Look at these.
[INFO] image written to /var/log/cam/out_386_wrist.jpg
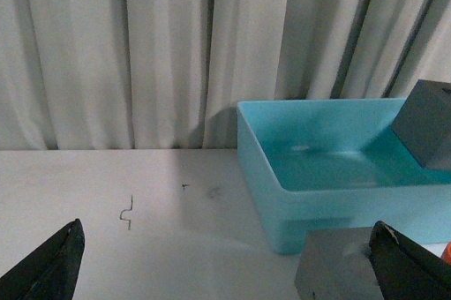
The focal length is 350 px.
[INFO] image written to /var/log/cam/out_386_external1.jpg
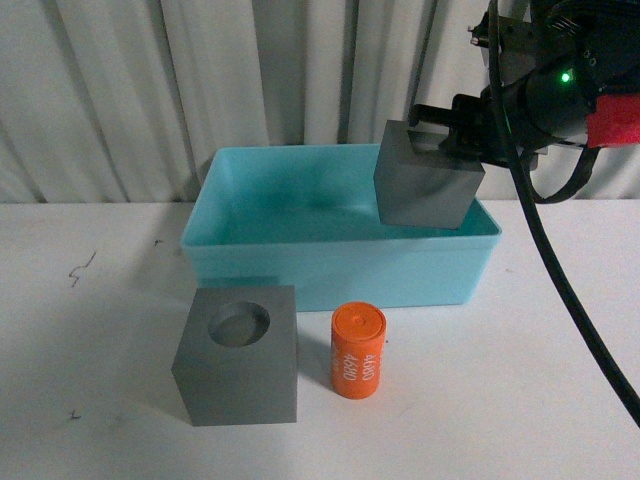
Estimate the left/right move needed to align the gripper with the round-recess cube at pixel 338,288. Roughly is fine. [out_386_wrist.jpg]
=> Right 5 in.
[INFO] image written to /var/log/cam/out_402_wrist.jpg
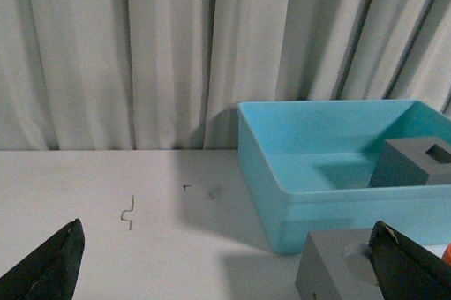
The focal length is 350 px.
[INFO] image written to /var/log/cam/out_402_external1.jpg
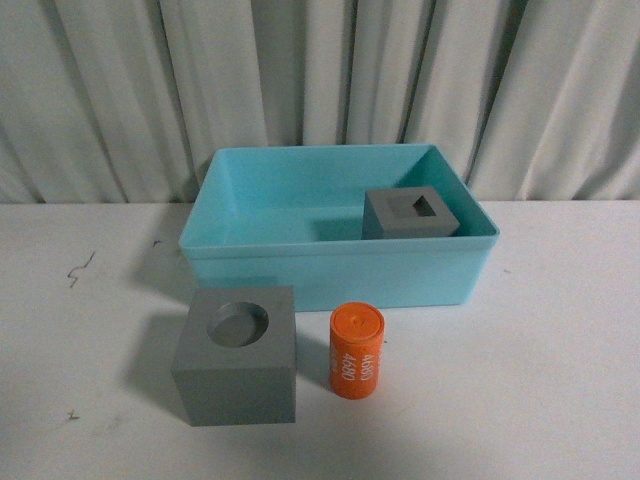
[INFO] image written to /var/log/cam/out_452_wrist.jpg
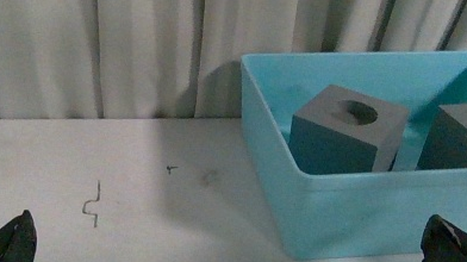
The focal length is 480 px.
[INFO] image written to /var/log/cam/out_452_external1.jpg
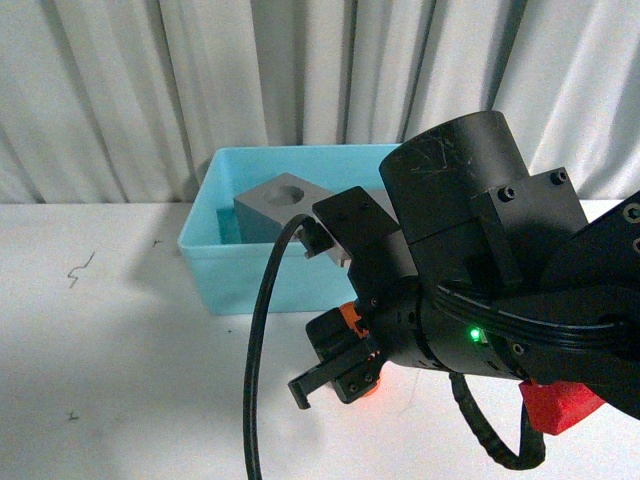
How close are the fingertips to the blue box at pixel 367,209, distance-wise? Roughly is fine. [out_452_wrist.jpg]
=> 13 in.
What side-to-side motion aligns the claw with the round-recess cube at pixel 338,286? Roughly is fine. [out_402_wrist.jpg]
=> Right 5 in.
